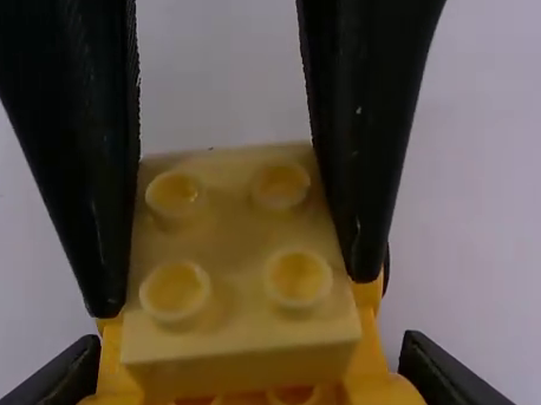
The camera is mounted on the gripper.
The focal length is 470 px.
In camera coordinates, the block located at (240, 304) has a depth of 71 mm.
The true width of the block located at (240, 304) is 34 mm.
